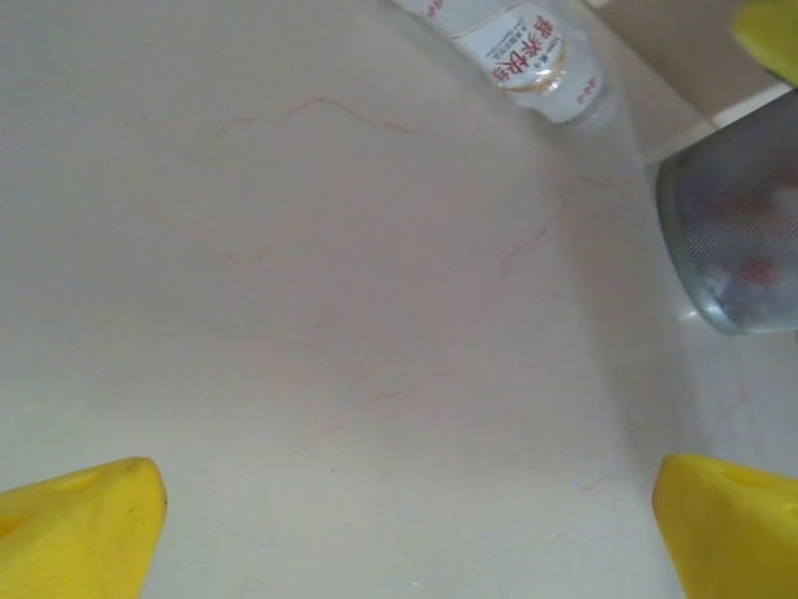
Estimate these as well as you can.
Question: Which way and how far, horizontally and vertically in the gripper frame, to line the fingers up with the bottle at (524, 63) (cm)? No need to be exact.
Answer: right by 8 cm / up by 7 cm

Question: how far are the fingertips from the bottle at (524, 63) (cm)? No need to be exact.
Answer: about 32 cm

